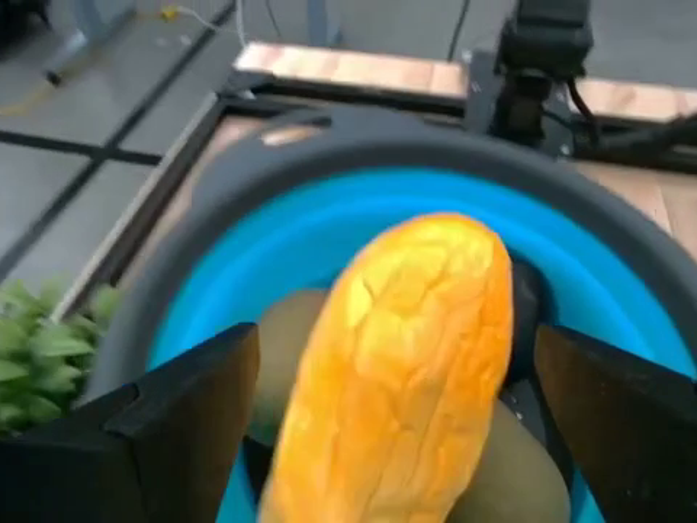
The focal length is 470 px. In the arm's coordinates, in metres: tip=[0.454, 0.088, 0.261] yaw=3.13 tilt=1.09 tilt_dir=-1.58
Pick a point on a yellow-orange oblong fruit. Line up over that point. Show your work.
Yellow-orange oblong fruit: pixel (398, 378)
Going straight down, the gripper lands at: (399, 366)
Gap right in the picture ≈ 0.000 m
Gap up in the picture ≈ -0.002 m
Picture right, in the arm's axes = (cos(yaw), sin(yaw)) = (cos(3.13), sin(3.13)) = (-1.000, 0.012)
Picture up, in the arm's axes = (-sin(yaw), cos(yaw)) = (-0.012, -1.000)
Move = gap right · picture right + gap up · picture up = 0.000 · (-1.000, 0.012) + (-0.002) · (-0.012, -1.000) = (0.000, 0.002) m
New position = tip + move = (0.454, 0.088) + (0.000, 0.002) = (0.454, 0.090) m
Distance to move = √(0.000² + 0.002²) = 0.002 m
Lined up to begin with (within 0.02 m)? 0.002 < 0.02, so yes
